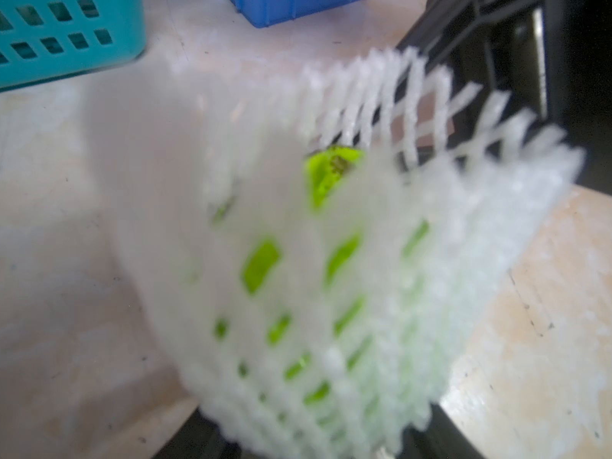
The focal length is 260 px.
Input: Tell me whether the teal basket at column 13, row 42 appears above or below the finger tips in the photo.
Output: above
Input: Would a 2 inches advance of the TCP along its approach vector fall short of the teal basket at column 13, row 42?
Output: yes
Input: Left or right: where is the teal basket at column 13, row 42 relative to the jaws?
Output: left
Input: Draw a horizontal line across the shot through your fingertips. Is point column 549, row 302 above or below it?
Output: above
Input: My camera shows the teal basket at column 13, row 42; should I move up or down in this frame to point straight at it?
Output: up
